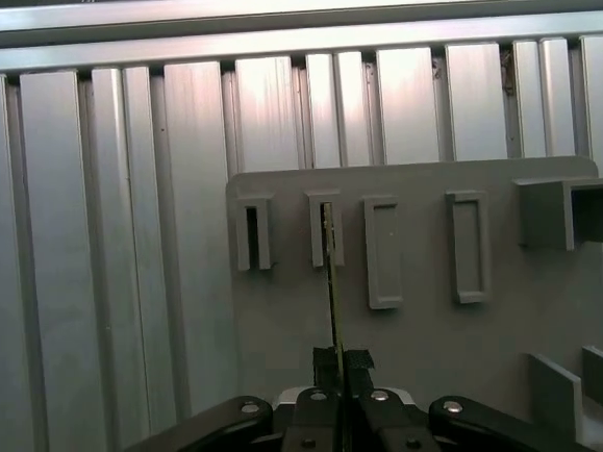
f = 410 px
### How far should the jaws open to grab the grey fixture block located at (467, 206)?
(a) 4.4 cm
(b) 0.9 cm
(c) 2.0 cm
(c)

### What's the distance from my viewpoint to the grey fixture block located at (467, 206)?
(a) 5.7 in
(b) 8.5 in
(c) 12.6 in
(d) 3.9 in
(b)

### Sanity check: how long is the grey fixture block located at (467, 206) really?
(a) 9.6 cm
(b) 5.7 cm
(b)

